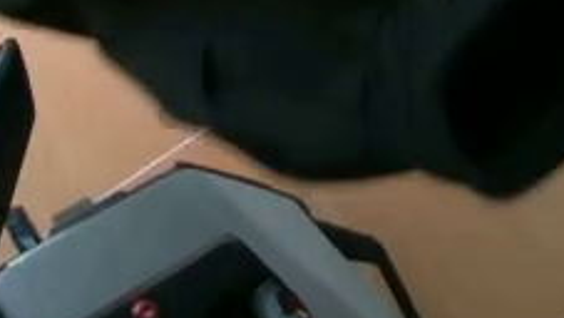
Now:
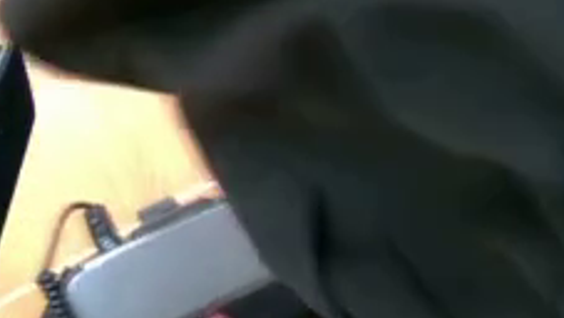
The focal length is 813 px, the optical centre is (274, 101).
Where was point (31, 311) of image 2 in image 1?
out of view
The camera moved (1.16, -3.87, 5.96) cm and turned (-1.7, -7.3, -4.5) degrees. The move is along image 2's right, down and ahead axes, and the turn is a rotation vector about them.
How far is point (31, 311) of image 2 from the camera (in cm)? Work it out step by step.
Same point in image 1: out of view, so can't triangulate
Estimated depth ≈ 107.5 cm
